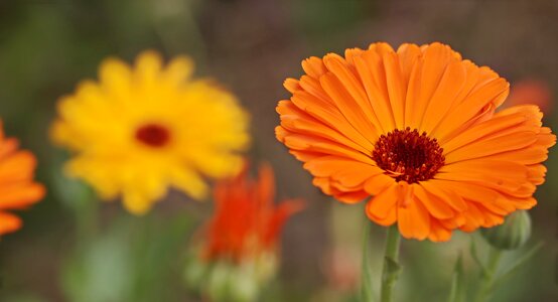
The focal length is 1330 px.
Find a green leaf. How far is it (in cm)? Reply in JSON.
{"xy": [518, 265], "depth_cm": 31.6}
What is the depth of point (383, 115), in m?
0.31
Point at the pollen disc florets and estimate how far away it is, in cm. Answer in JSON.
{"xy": [408, 155], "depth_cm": 30.6}
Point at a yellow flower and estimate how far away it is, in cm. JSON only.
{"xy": [150, 130], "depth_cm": 48.1}
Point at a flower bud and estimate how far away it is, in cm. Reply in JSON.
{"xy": [510, 232], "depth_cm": 32.4}
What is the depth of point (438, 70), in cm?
29.6
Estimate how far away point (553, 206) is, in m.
0.63
